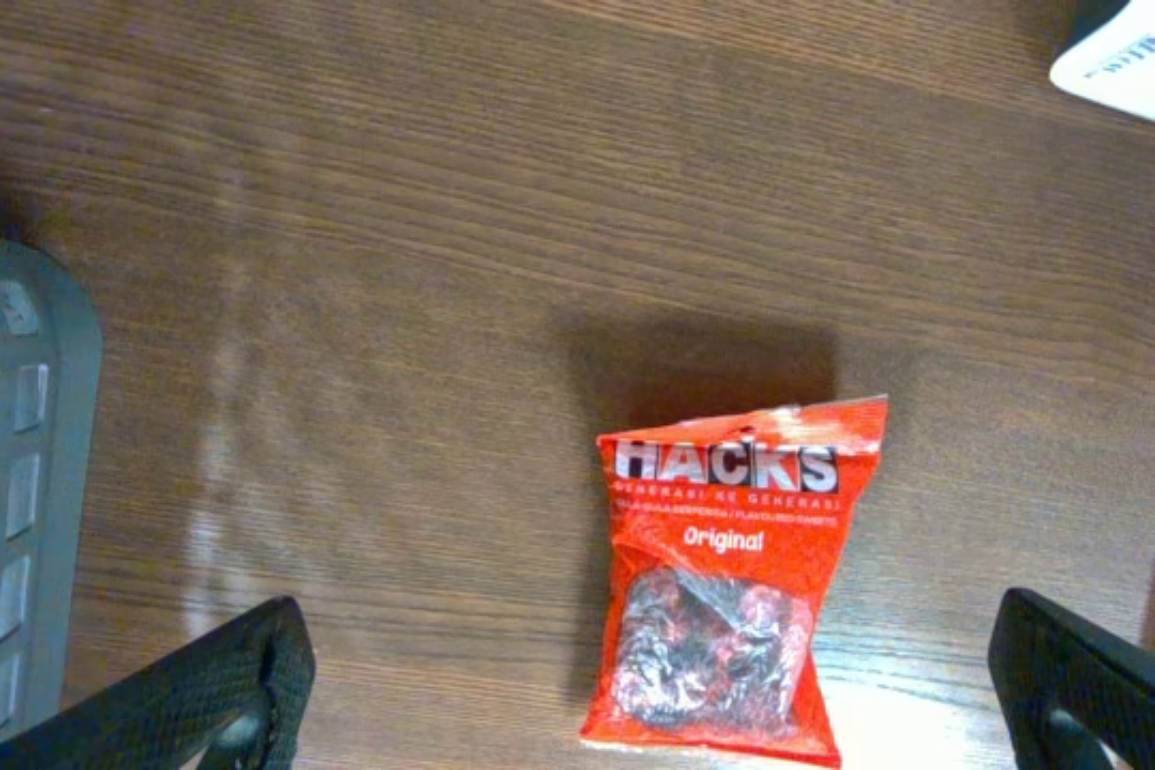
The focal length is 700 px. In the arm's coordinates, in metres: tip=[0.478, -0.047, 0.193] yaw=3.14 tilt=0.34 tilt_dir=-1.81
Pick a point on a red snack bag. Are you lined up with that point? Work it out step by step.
Red snack bag: pixel (736, 488)
Where the gripper would land: (614, 406)
Offset right in the image: about 0.047 m
Offset up in the image: about -0.027 m
Image right, in the arm's axes = (cos(yaw), sin(yaw)) = (cos(3.14), sin(3.14)) = (-1.000, 0.002)
Image up, in the arm's axes = (-sin(yaw), cos(yaw)) = (-0.002, -1.000)
Move = offset right * image right + offset up * image up = 0.047 * (-1.000, 0.002) + (-0.027) * (-0.002, -1.000) = (-0.047, 0.027) m
Target = tip + move = (0.478, -0.047) + (-0.047, 0.027) = (0.431, -0.020) m
Length of the move = sqrt((-0.047)^2 + 0.027^2) = 0.054 m
Lined up (within 0.02 m)? 0.054 >= 0.02, so no
